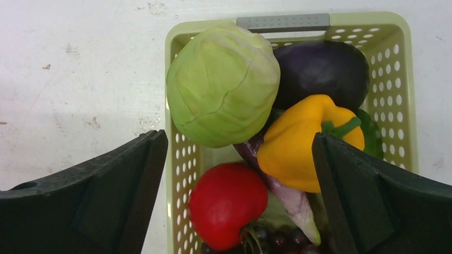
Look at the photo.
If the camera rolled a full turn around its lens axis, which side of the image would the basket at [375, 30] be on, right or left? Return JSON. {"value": "right"}
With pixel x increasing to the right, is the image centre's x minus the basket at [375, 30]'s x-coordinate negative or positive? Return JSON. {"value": "negative"}
